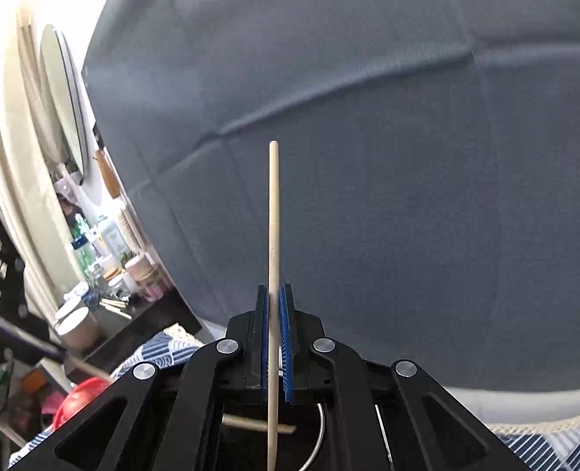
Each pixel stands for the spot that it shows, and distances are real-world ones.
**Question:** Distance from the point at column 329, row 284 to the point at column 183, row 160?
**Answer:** 20.6 cm

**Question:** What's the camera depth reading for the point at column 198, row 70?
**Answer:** 19.7 cm

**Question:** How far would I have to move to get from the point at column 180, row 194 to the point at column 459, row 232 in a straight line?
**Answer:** 31.2 cm

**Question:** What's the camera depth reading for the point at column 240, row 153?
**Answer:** 22.2 cm

